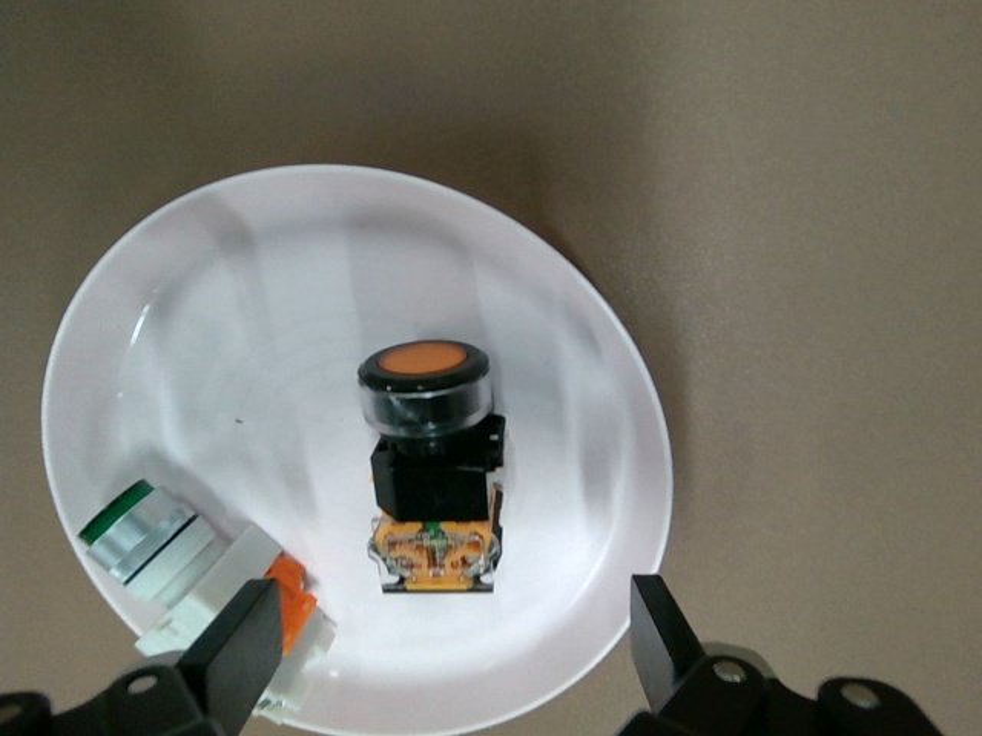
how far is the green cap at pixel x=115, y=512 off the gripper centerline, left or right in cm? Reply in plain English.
10.1 cm to the left, approximately.
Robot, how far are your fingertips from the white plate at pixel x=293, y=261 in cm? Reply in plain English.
It's 10.1 cm.
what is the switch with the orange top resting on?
the white plate
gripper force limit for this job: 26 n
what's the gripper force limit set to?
the gripper force limit is 26 n.
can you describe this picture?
a robot gripper is held over a round white plate with two push-button switches on it, against a plain brownish surface.
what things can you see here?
a white plate, two push-button switches and the two black gripper fingers.
